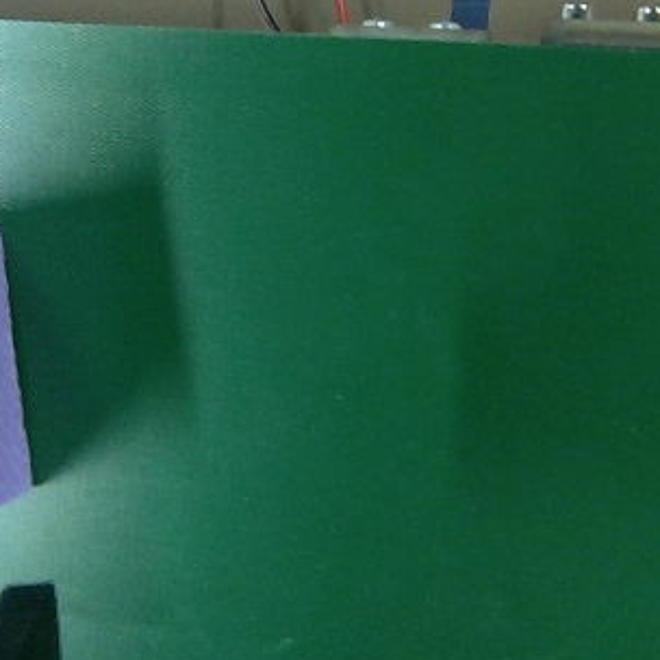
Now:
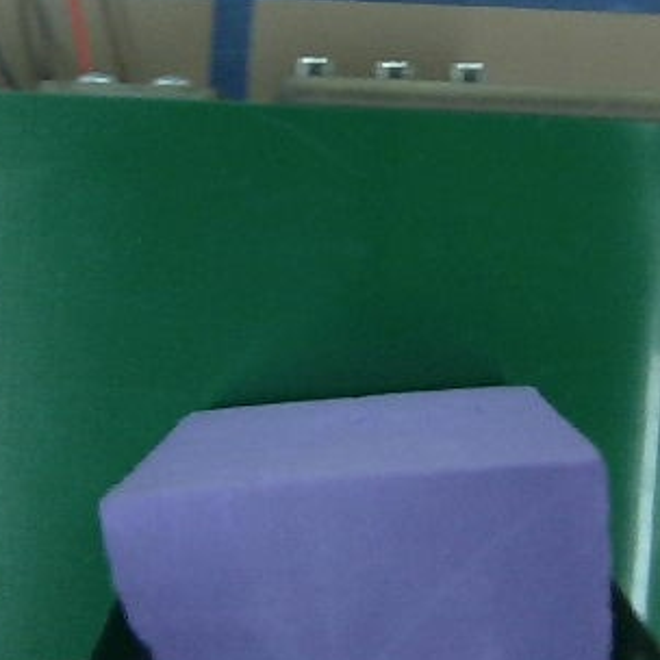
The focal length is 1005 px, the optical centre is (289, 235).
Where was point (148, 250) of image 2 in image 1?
[423, 175]
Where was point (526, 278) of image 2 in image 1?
out of view
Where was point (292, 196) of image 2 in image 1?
[555, 129]
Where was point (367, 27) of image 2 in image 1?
out of view
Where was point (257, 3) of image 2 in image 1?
out of view
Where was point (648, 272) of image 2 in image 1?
out of view
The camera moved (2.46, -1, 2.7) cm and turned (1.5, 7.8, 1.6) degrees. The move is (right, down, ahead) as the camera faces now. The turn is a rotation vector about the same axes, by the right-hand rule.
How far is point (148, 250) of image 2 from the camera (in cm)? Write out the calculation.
Match in image 1: (423, 175)
Lens distortion: small
Without the rotation = (423, 175) rotated by (-1.5, -7.8, -1.6) degrees = (284, 200)
Shift in x = 284 - 148 = 136 px
Pixels from centre = 284 - 289 = -5 px
Depth = (focal length * move right - pixels from centre * move ahead) / shift = (1005 * 2.46 - (-5) * 2.7) / 136 = (2472.3 - (-13.5)) / 136 = 2485.8 / 136 = 18.3 cm
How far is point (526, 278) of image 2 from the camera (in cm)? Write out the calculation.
Match in image 1: out of view, so can't triangulate
Estimated depth: about 17.9 cm
